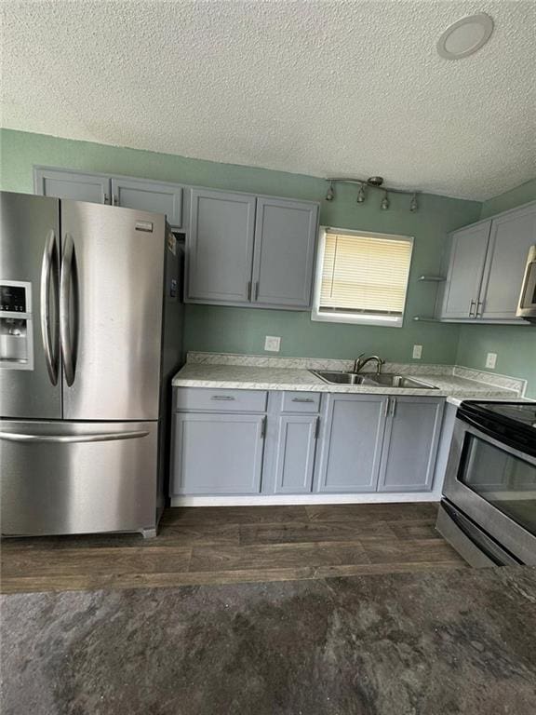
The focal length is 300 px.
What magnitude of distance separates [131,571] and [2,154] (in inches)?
114

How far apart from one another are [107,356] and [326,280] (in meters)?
1.78

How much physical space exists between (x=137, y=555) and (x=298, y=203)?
8.13 feet

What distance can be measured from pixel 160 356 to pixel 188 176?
1.51 meters

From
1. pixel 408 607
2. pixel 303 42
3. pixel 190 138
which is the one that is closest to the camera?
pixel 408 607

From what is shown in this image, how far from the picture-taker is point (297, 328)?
2.55 metres

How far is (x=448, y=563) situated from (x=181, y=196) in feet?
9.44

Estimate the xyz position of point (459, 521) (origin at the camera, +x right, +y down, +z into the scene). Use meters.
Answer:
(1.15, 0.99, 1.78)

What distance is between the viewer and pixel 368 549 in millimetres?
1820

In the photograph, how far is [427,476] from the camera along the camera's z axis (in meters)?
2.24

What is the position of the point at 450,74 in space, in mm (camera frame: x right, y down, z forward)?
(847, -1308, 1370)

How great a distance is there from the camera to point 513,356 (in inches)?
88.0

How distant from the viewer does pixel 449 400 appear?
2.08m

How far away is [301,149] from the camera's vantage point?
2.05m

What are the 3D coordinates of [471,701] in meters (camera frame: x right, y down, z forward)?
(0.23, 0.38, 0.33)

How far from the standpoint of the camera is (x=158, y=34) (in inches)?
50.7

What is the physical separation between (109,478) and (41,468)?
14.0 inches

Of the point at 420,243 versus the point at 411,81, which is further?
the point at 420,243

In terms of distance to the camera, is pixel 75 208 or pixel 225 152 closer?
pixel 75 208

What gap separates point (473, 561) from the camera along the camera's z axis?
1.67 m

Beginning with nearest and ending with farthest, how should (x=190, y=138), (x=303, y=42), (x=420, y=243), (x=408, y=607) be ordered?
(x=408, y=607), (x=303, y=42), (x=190, y=138), (x=420, y=243)

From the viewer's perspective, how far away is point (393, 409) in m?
2.10

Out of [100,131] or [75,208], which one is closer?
[75,208]
